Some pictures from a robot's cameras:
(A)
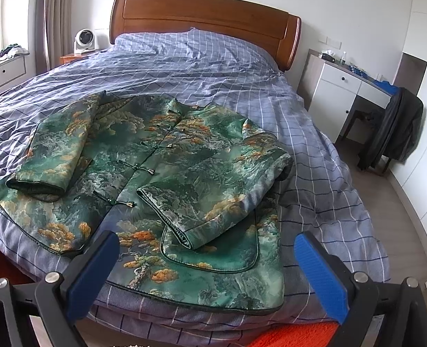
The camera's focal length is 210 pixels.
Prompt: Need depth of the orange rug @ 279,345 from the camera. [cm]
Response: 24.6 cm.

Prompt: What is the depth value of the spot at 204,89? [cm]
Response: 88.0 cm.

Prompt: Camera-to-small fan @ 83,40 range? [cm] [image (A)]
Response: 161.4 cm.

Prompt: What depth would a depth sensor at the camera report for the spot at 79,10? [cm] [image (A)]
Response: 150.3 cm.

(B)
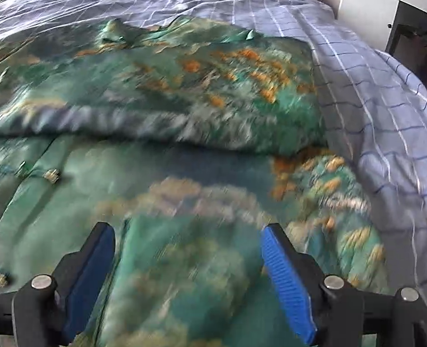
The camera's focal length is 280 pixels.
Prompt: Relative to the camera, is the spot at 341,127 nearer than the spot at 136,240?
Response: No.

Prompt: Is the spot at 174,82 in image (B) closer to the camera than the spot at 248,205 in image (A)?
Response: Yes.

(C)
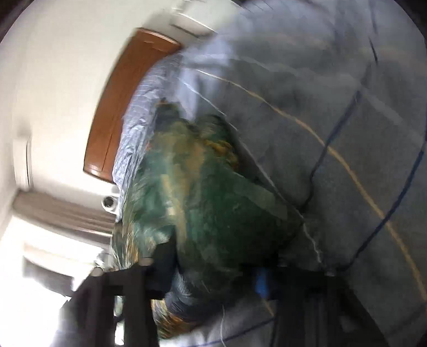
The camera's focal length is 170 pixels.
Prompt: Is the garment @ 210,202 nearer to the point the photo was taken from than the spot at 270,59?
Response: Yes.

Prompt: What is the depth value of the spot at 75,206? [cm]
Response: 192.2 cm.

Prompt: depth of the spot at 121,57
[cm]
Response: 120.8 cm.

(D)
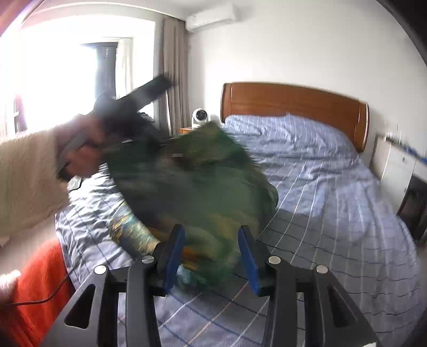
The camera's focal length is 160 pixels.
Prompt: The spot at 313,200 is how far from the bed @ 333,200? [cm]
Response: 9.4 cm.

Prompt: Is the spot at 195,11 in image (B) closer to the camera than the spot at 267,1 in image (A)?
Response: Yes.

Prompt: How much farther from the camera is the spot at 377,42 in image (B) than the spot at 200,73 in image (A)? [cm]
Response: 31.8 cm.

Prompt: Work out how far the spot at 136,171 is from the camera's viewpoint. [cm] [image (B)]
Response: 20.4 cm.

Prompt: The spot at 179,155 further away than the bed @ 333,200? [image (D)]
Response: No.

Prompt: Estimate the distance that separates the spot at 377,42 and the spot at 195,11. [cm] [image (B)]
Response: 142.6 cm.

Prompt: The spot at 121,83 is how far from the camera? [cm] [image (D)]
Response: 207.0 cm.

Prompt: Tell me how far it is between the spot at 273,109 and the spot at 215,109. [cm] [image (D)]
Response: 87.4 cm.

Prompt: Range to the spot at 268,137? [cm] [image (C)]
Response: 11.4 cm.

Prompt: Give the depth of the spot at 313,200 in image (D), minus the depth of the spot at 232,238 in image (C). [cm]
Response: 38.8 cm.

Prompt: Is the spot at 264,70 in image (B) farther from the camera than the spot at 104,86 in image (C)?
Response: No.

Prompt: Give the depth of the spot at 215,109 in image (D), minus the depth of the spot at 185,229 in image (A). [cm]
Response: 187.6 cm.

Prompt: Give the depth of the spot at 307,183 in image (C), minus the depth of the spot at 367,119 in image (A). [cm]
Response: -150.9 cm.

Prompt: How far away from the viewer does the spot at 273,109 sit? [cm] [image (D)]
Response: 158.4 cm.

